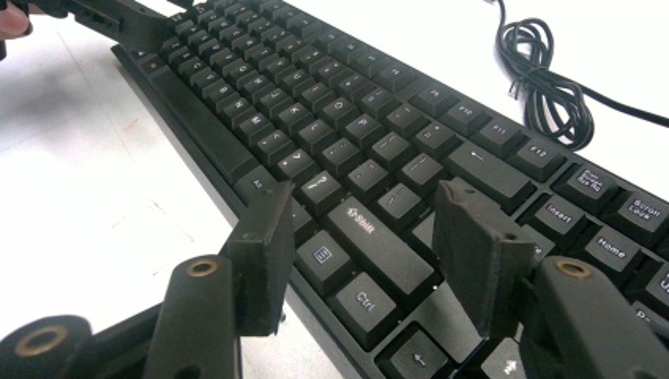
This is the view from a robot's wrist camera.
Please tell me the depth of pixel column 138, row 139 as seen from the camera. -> 21.4 cm
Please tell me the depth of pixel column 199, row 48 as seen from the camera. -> 23.5 cm
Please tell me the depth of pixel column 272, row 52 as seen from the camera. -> 21.8 cm
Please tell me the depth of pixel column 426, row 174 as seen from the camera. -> 14.6 cm
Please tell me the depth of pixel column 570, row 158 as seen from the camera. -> 14.6 cm
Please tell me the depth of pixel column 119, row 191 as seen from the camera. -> 18.9 cm
